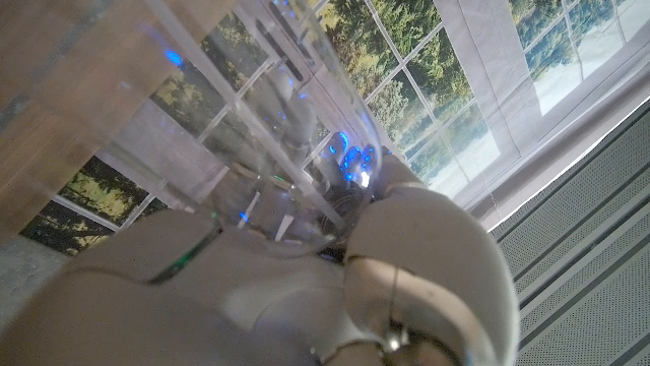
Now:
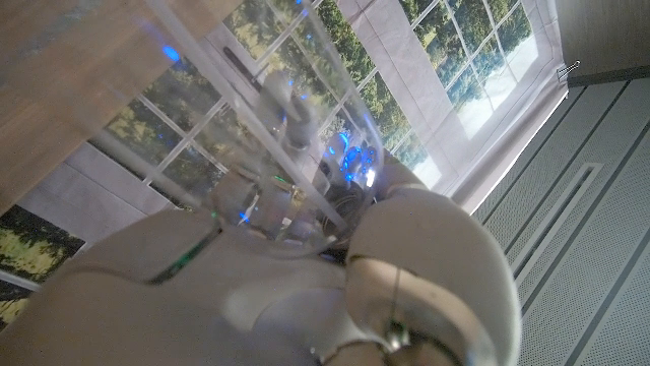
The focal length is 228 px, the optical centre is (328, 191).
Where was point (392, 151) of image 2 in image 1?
[445, 127]
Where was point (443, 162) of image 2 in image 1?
[505, 139]
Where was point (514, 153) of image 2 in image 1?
[599, 133]
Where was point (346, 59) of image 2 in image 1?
[408, 12]
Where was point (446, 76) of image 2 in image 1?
[528, 34]
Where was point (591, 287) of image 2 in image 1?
out of view
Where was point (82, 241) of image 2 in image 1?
[147, 192]
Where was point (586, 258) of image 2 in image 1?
out of view
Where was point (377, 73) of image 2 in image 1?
[442, 30]
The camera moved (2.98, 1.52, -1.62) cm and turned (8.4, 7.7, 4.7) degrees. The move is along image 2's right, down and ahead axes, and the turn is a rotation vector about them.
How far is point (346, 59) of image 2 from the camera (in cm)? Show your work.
Match in image 1: (408, 12)
Lens distortion: small, but non-square pixels can throw off triangulation
Depth ≈ 56.8 cm
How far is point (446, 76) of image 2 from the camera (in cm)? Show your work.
Match in image 1: (528, 34)
Lens distortion: small, but non-square pixels can throw off triangulation
Depth ≈ 68.2 cm
